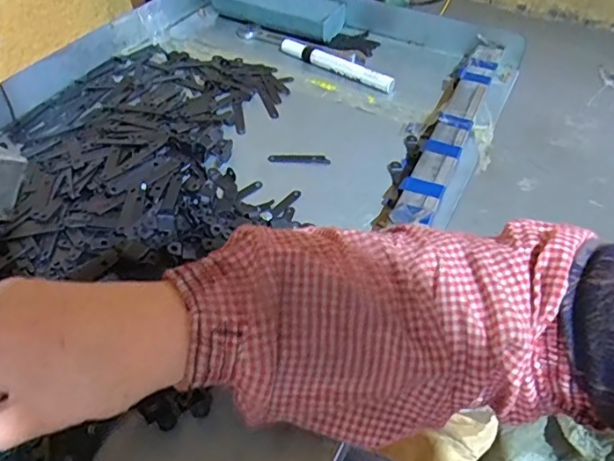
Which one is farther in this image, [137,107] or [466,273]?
[137,107]

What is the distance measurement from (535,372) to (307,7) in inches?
18.76

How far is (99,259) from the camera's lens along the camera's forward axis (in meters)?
0.35

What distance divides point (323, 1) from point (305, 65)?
9.2 cm

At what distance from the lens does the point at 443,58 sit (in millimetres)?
602

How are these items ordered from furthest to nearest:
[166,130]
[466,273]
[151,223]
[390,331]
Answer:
[166,130] > [151,223] > [466,273] > [390,331]

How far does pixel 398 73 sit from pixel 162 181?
29.4 centimetres

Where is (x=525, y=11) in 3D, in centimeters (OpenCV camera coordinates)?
(98.2, -98.2, 237.2)

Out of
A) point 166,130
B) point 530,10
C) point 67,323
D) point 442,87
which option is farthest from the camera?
point 530,10

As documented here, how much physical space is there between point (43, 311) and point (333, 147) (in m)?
0.31

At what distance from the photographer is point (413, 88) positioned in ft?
1.81

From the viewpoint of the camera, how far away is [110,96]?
1.701ft

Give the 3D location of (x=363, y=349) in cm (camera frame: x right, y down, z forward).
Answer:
(2.9, 6.1, 27.0)

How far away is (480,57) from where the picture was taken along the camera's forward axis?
55.3cm

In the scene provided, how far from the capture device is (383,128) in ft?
1.67

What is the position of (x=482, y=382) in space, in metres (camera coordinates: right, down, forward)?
(0.093, 0.081, 0.281)

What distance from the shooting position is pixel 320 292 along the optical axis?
0.868 ft

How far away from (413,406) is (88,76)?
0.46m

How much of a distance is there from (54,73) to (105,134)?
11.0 cm

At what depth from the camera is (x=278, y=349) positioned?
10.18 inches

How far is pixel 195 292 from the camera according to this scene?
25.4 centimetres

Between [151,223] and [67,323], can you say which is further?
[151,223]

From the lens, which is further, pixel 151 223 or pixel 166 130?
pixel 166 130
